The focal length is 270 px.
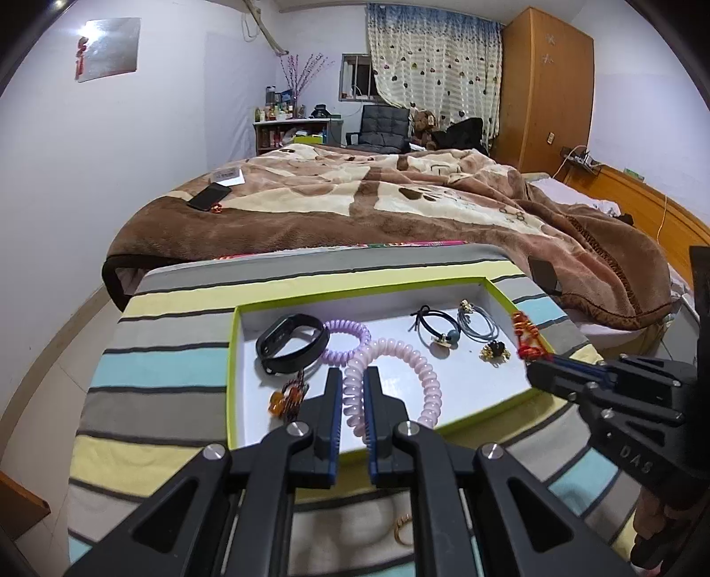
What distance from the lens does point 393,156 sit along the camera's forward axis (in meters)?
1.191

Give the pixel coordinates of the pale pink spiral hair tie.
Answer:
(399,360)

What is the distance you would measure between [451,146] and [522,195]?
3.760 ft

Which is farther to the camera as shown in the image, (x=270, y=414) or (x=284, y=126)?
(x=284, y=126)

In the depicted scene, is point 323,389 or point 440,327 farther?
point 440,327

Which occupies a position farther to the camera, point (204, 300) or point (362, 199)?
point (362, 199)

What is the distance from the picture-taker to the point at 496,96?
1643 mm

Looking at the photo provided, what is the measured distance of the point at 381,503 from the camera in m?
0.141

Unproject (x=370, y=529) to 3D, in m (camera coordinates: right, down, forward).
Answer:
(0.012, 0.139, 0.127)

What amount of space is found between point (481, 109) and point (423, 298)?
2.589 meters

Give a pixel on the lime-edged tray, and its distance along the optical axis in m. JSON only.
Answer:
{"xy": [231, 355], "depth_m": 0.194}

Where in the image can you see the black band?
(291, 339)

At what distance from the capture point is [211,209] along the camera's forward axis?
2.163ft

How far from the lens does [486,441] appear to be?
0.572 ft

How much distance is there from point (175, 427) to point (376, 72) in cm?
277.7

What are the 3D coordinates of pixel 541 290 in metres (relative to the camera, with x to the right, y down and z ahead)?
(0.288, -0.021, 0.342)

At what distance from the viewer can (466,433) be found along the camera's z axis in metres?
0.181

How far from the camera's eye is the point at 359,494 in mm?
146

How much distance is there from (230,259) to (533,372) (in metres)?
0.373

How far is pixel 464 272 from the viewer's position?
367mm
